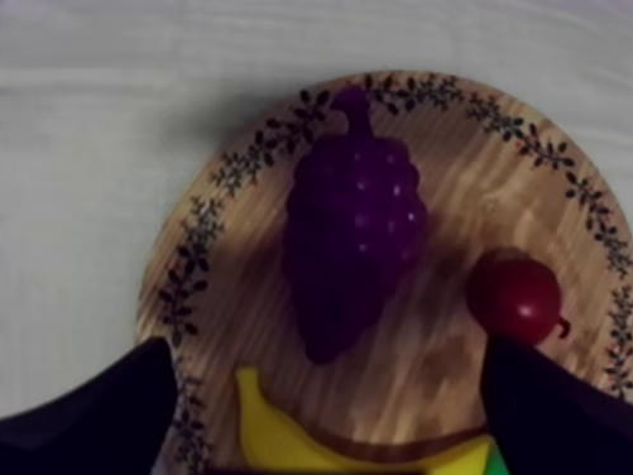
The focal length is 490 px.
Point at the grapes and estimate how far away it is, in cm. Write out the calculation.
Pixel: (353, 233)
Edge pixels: (287, 198), (412, 267)
Apparent size = √((412 - 287)² + (267 - 198)²) = 143 px
Actual size ≈ 6.8 cm
Distance = focal length × actual size / apparent size = 490 × 6.8 / 143 = 23.3 cm
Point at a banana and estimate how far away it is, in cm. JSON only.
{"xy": [289, 444], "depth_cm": 23.5}
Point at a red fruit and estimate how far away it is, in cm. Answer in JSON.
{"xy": [518, 297], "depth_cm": 24.5}
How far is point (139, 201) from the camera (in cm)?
25.2
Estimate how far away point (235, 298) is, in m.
0.254
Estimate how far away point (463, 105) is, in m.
0.279
